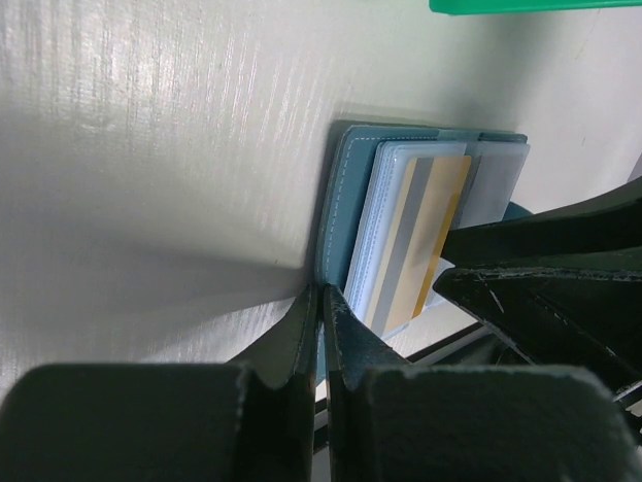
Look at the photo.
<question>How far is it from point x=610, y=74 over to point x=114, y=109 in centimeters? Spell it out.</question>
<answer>Thirty-eight centimetres.</answer>
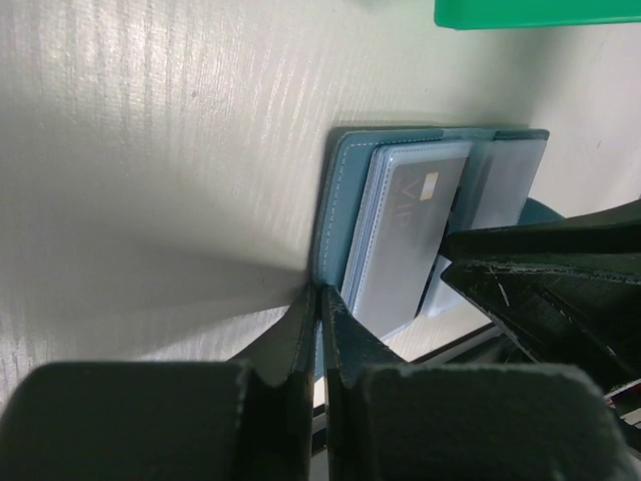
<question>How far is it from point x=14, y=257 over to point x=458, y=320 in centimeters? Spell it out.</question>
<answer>Twenty-seven centimetres.</answer>
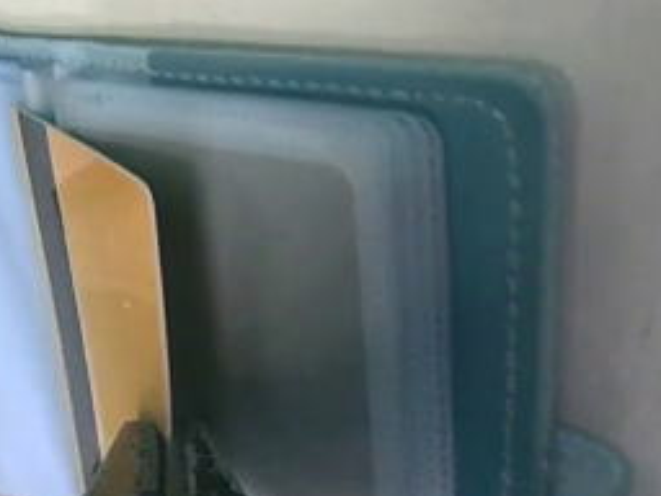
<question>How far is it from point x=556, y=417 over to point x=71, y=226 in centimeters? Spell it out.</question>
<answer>Seven centimetres.</answer>
